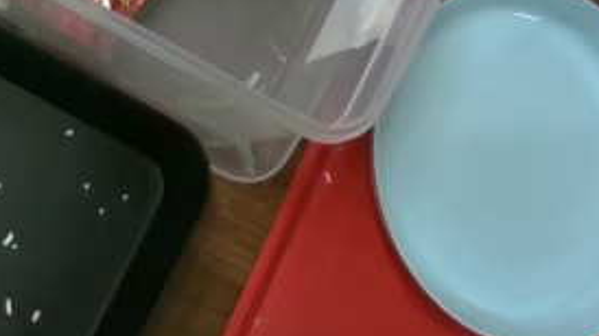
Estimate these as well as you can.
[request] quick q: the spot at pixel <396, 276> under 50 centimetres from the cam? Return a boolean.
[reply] True
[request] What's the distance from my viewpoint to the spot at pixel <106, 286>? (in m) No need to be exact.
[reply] I'd estimate 0.30 metres.
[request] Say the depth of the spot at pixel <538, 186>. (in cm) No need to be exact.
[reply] Maybe 39 centimetres.
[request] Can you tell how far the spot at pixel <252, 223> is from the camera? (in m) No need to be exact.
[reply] Depth: 0.33 metres.
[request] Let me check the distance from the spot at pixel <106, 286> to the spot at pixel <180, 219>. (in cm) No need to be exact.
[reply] 4 centimetres or so.
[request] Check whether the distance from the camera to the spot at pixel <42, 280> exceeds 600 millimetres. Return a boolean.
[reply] False
